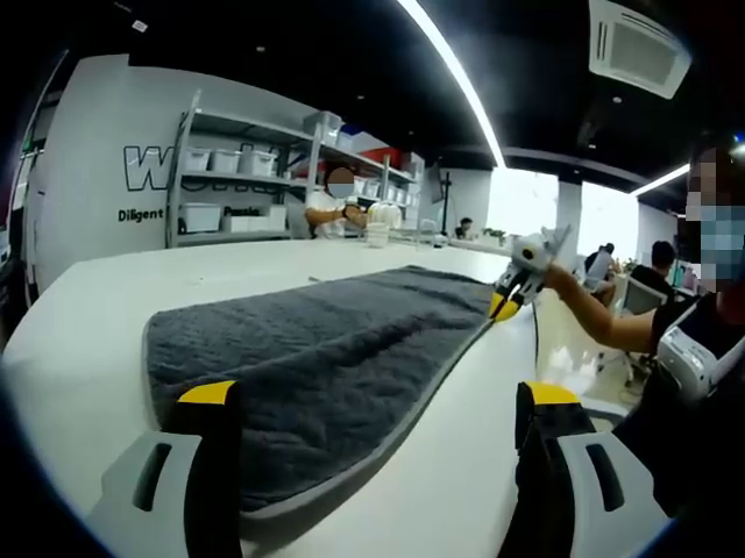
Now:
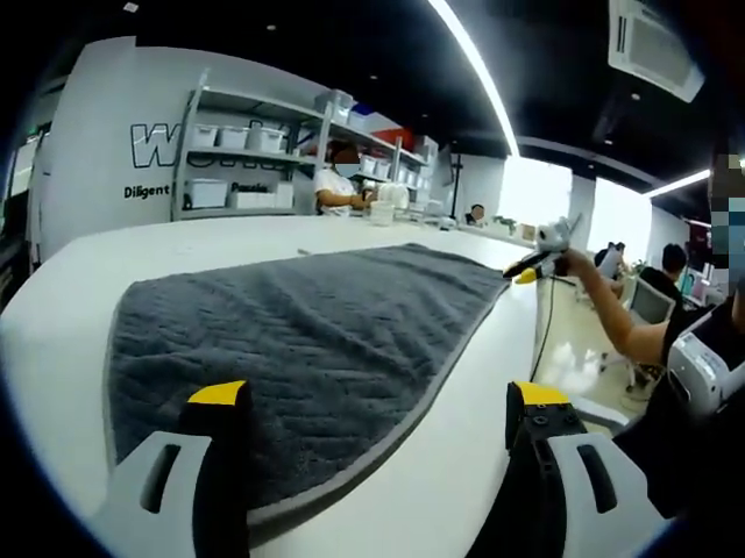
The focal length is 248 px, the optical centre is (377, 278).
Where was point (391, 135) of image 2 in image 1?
[379, 154]
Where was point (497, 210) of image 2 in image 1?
[486, 223]
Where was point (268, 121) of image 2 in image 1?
[259, 144]
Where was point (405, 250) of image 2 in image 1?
[407, 272]
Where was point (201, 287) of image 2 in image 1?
[226, 318]
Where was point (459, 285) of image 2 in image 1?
[462, 303]
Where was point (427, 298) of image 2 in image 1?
[434, 317]
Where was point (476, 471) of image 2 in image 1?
[498, 453]
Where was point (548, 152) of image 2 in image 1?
[534, 161]
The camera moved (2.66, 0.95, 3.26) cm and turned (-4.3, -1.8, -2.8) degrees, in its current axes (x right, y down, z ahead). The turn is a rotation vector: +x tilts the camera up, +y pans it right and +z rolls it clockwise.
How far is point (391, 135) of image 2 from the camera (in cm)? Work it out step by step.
Same point in image 1: (379, 154)
Lens distortion: too large to triangulate
Depth ≈ 432.1 cm
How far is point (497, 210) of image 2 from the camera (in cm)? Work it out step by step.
Same point in image 1: (486, 223)
Lens distortion: too large to triangulate
Depth ≈ 526.0 cm
